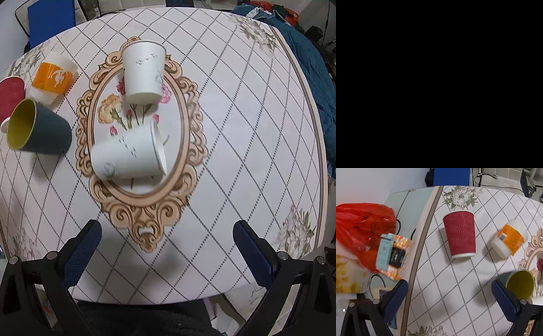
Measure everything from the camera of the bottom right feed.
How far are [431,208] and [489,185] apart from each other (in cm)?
65.7

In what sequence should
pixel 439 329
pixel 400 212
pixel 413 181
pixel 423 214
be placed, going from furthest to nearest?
pixel 413 181 > pixel 400 212 > pixel 423 214 > pixel 439 329

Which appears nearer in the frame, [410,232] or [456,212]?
[456,212]

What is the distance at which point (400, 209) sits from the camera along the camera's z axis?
39.7 centimetres

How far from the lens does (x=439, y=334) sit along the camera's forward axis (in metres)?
0.243

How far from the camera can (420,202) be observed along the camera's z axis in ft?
1.223

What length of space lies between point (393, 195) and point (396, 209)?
13.4 cm

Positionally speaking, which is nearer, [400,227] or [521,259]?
[521,259]

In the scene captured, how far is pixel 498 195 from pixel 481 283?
31.9 cm

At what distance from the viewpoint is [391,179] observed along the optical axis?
0.442 m

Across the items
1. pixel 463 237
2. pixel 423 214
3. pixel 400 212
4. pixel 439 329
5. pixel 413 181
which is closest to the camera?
pixel 463 237

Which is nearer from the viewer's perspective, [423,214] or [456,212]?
[456,212]

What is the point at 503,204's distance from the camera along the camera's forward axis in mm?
279

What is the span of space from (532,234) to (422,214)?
40.0 centimetres

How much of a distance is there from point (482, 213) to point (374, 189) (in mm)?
523

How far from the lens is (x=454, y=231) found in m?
0.232

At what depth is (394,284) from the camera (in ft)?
1.055

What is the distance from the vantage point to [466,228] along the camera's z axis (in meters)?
0.225

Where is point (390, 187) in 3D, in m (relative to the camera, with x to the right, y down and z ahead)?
(-0.303, -0.377, 0.465)

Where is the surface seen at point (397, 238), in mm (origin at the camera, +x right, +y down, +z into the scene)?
(-126, -41, 289)

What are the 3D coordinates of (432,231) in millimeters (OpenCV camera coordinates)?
(-23, -65, 324)

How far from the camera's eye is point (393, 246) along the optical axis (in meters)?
0.285

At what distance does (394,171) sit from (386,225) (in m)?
0.425
